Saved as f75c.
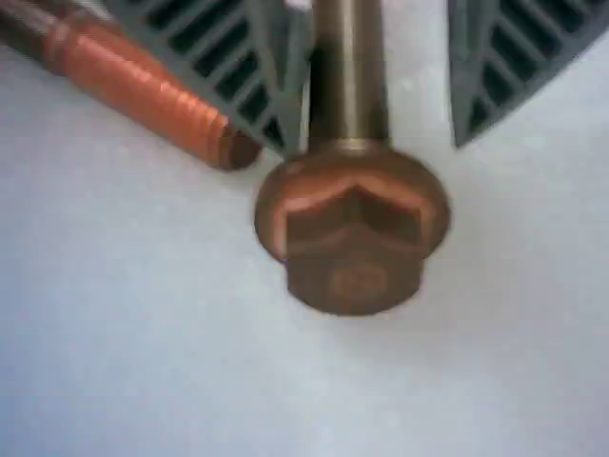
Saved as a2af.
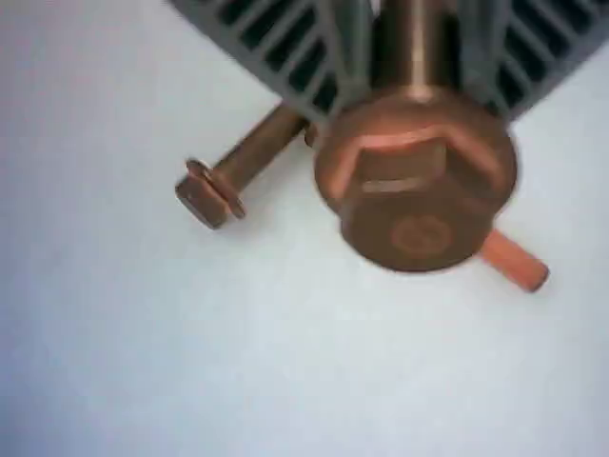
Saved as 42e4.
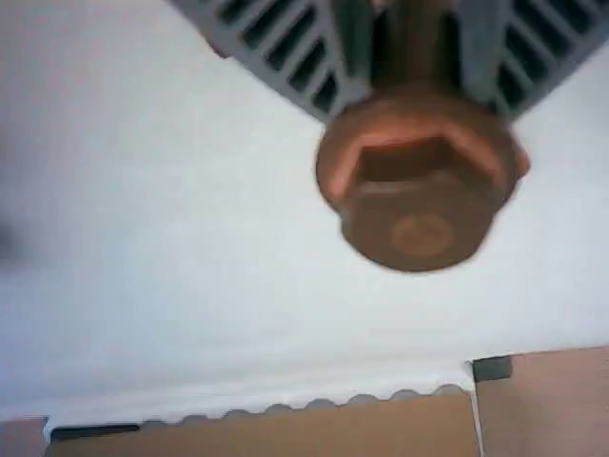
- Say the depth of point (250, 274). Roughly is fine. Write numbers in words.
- Twenty-seven centimetres
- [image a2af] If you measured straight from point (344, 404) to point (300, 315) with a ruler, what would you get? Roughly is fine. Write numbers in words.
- Seven centimetres
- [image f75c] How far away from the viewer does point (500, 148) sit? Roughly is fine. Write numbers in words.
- Fourteen centimetres
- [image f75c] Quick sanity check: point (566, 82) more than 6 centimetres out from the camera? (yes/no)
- Yes
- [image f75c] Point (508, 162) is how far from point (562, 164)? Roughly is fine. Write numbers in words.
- Two centimetres
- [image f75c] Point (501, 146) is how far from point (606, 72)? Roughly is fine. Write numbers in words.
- Three centimetres
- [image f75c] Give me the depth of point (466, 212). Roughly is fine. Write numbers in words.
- Fifteen centimetres
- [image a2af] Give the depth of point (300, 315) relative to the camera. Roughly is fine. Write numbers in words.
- Twenty-eight centimetres
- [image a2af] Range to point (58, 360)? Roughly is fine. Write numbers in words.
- Thirty-one centimetres
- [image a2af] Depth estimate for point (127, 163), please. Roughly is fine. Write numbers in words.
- Twenty-eight centimetres
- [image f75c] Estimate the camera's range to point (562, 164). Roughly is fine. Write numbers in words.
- Fourteen centimetres
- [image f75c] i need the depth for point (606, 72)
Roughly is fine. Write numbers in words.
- Thirteen centimetres
